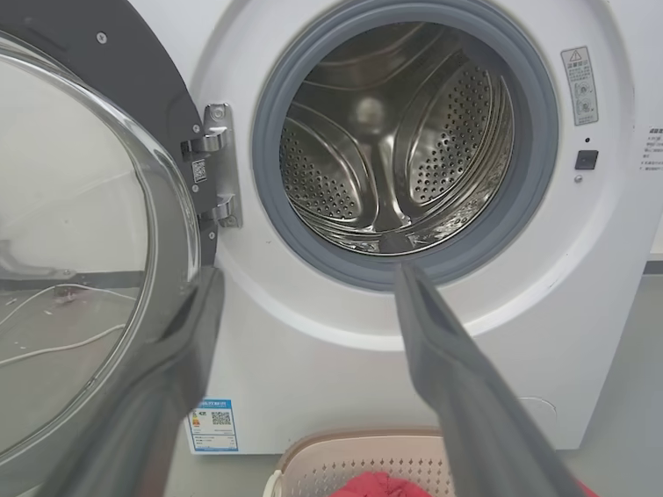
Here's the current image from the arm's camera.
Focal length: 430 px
<question>From the camera, how far is the cream laundry basket at column 339, row 463 in m?</question>
<answer>0.566m</answer>
<question>How far does the camera sit from the white washing machine at column 313, row 384 in m?</question>
<answer>0.603m</answer>
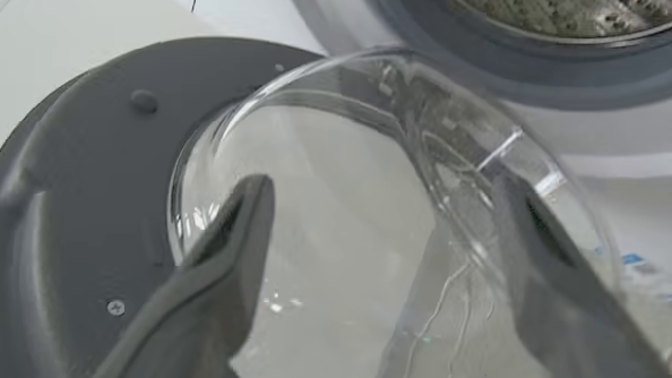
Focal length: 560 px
<question>From the camera, how far is point column 7, row 233 in m?</question>
<answer>0.281m</answer>
<question>How far does the camera sit from point column 474, row 66 in m?</question>
<answer>0.527m</answer>
